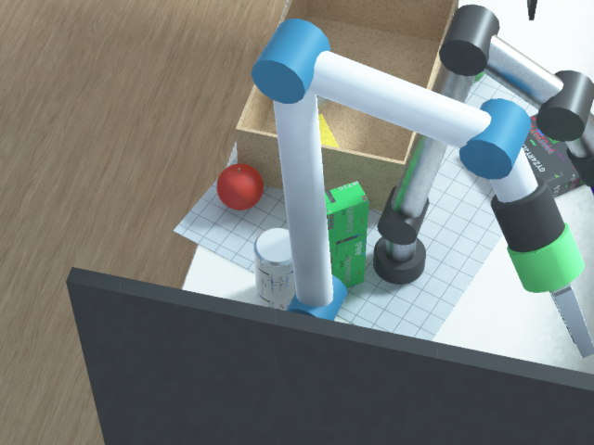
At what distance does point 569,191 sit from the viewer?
6.967 ft

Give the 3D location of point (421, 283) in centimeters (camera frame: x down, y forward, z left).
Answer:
(8.9, 202.0, -18.3)

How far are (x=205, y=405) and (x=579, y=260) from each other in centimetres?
47.4

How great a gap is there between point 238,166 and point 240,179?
0.086 ft

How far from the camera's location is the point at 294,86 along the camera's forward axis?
147.3cm

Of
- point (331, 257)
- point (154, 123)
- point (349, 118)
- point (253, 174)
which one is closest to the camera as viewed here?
point (331, 257)

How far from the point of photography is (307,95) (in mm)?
1513

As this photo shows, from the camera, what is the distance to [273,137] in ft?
6.68

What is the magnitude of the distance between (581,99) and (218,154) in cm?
177.9

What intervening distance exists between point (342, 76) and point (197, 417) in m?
0.47

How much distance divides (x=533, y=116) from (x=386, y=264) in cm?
38.2

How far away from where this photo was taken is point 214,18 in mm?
3606

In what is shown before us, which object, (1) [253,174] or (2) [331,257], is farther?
(1) [253,174]

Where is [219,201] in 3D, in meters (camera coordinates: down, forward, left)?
(-0.032, 2.114, 0.119)

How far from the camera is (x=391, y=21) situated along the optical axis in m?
2.31

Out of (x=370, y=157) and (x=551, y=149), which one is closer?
(x=370, y=157)

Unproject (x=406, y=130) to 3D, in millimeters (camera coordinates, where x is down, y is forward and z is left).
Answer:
(-147, 2197, -174)

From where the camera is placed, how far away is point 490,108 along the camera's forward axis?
5.136 ft

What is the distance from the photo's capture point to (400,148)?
2.17 m

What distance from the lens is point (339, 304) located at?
1840 millimetres

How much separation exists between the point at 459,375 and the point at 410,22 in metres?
0.98

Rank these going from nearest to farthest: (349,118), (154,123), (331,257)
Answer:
1. (331,257)
2. (349,118)
3. (154,123)

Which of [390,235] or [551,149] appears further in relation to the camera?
[551,149]
